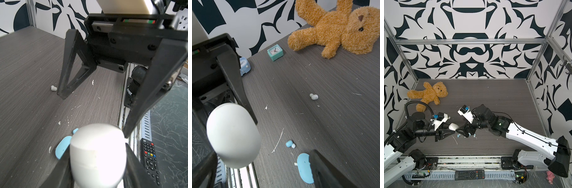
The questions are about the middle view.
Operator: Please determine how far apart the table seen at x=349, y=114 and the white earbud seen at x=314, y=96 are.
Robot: 10 centimetres
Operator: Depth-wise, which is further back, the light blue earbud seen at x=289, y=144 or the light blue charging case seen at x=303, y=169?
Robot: the light blue earbud
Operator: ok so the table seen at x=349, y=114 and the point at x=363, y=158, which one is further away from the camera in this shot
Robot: the table seen at x=349, y=114
